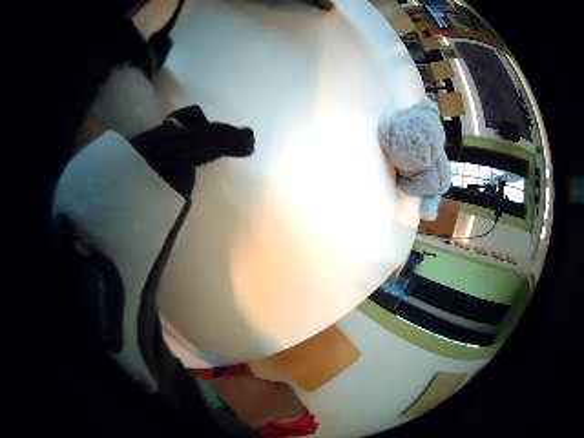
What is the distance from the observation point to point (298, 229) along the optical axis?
8.9 centimetres

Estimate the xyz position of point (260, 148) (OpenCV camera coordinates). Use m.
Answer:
(-0.018, -0.031, 0.064)

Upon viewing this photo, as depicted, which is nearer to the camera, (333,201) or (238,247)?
(238,247)

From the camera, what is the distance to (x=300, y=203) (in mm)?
84

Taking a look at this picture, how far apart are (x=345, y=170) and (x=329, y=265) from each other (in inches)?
3.18

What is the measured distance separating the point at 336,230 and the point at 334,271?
44mm

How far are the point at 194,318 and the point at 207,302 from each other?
2.0 cm

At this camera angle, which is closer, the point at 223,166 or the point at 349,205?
the point at 223,166

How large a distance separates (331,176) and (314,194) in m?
0.018

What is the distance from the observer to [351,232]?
0.383 feet

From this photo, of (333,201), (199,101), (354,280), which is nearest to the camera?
(199,101)

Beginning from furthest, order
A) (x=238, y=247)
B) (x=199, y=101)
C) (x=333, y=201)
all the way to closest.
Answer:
1. (x=333, y=201)
2. (x=238, y=247)
3. (x=199, y=101)

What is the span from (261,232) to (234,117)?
0.201 ft

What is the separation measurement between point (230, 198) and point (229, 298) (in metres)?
0.063

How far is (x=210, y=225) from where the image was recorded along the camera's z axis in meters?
0.061

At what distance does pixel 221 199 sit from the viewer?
61 millimetres

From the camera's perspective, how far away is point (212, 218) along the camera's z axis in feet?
0.199

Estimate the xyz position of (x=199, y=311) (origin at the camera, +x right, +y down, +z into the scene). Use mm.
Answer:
(-61, 64, 62)

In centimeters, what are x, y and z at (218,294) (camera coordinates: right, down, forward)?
(-4.8, 5.1, 6.8)

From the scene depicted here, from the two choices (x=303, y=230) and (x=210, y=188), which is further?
(x=303, y=230)

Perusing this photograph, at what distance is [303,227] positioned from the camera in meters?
0.091

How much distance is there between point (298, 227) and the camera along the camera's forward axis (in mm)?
88

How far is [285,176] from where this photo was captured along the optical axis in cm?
7.5
